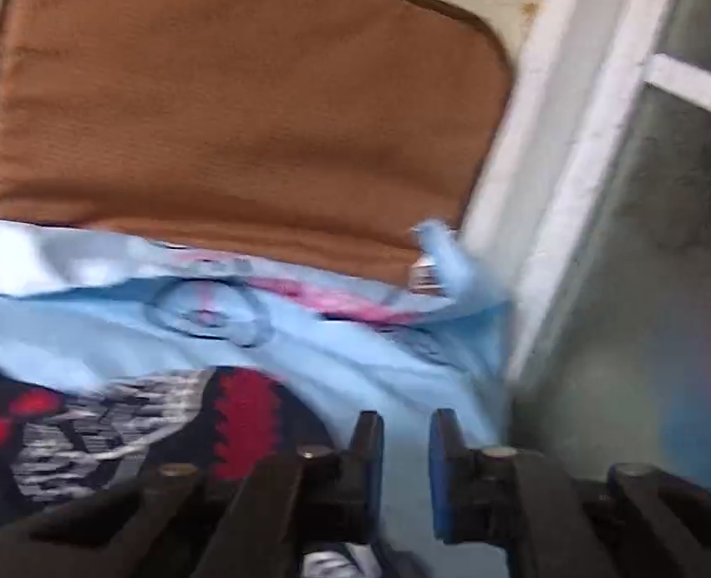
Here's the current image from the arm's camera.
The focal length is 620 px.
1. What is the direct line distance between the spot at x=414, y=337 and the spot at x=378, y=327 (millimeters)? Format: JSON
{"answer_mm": 29}
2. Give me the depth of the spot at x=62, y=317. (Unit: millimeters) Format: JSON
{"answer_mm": 399}
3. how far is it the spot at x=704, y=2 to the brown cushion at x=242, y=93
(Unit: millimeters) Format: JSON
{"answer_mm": 337}
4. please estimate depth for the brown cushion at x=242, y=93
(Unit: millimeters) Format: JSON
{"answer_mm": 368}
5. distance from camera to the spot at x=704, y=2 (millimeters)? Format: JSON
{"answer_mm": 362}
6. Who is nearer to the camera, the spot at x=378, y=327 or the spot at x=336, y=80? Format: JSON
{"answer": "spot at x=336, y=80"}
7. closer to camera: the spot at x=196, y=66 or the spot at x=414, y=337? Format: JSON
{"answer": "spot at x=196, y=66"}
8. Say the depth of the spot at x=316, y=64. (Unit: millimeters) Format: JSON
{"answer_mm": 376}
